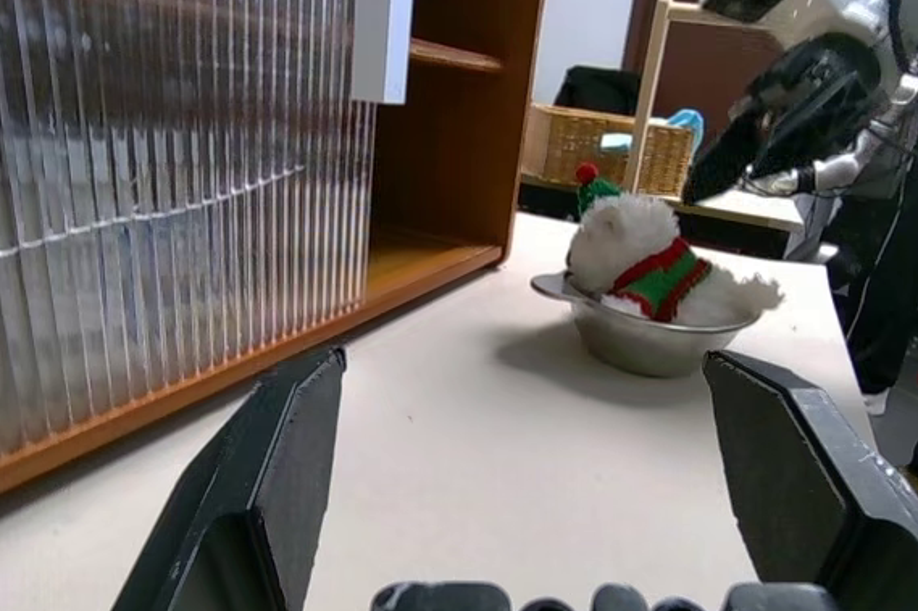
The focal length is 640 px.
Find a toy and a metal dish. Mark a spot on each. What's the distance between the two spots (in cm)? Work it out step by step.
Toy: at (630, 258), depth: about 39.1 cm
Metal dish: at (642, 347), depth: about 36.4 cm
Difference across the image: about 5.4 cm
Depth difference = 39.1 - 36.4 = 2.7 cm
Straight-line distance = sqrt(difference across the image^2 + depth difference^2) = sqrt(5.4^2 + 2.7^2) = 6.0 cm
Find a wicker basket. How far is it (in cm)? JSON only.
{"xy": [565, 137], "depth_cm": 124.3}
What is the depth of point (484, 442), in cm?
29.6
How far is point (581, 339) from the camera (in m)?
0.420
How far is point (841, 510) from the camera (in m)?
0.069
